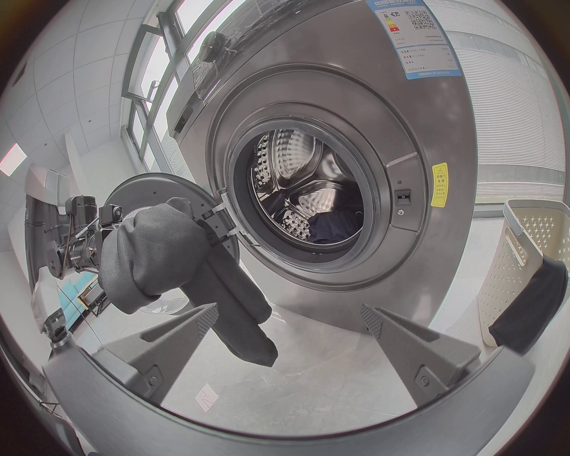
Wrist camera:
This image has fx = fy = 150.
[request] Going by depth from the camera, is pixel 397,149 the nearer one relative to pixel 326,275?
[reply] Yes
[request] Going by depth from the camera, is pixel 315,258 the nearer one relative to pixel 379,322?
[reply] No
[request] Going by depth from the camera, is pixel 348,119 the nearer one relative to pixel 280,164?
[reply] Yes
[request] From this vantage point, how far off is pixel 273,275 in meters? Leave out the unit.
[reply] 0.475
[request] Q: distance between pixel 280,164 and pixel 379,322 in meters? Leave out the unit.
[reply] 0.615
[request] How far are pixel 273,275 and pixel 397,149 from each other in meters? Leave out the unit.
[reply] 0.445
